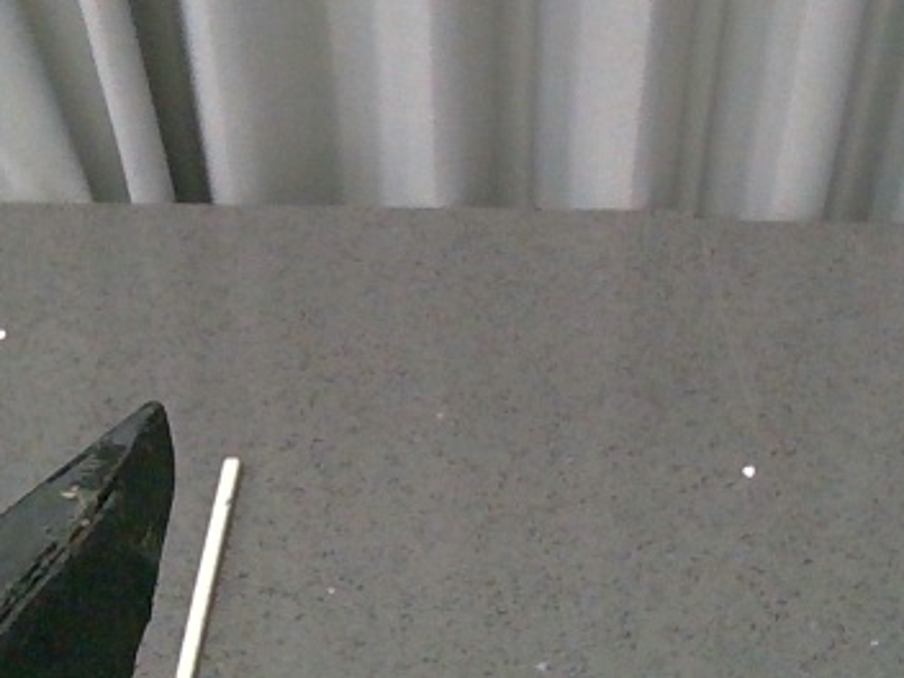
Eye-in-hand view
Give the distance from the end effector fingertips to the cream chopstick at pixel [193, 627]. Approx. 14.2in.
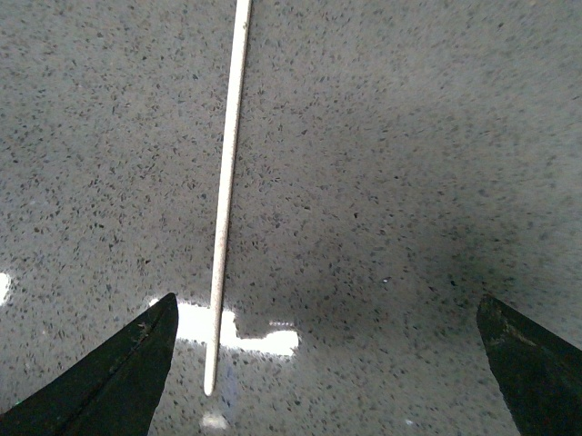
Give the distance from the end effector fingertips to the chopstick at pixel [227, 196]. Approx. 4.3in.
